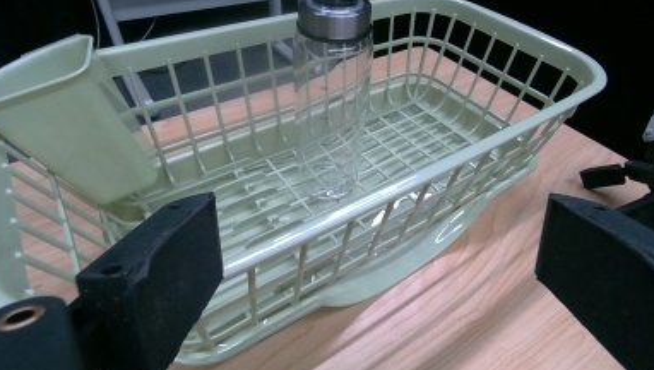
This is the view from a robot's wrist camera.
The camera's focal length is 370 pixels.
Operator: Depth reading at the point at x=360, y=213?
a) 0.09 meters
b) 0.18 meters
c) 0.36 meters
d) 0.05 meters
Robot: b
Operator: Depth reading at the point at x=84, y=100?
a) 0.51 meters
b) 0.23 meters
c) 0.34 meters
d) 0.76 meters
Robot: b
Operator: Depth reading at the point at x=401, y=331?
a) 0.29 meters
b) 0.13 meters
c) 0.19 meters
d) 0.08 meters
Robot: a
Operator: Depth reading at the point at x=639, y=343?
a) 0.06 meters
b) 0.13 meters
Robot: a
